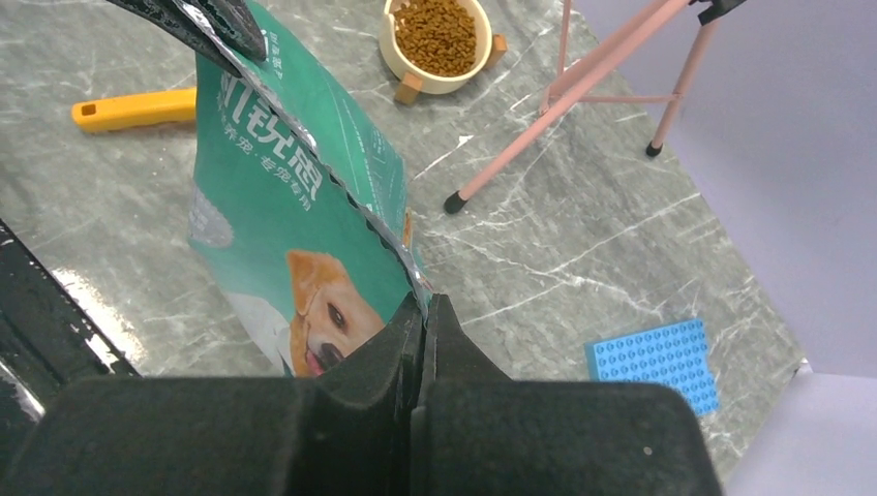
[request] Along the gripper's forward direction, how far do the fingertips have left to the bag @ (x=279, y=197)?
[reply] 56 millimeters
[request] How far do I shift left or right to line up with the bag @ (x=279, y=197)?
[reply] left 65 millimeters
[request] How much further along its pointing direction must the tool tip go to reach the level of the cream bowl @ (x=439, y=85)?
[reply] 383 millimeters
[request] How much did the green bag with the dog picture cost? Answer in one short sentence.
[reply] I can't tell from the photo what the bag cost.
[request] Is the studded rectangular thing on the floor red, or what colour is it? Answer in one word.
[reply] Blue
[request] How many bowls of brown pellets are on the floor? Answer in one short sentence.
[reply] There is one bowl of brown pellets.
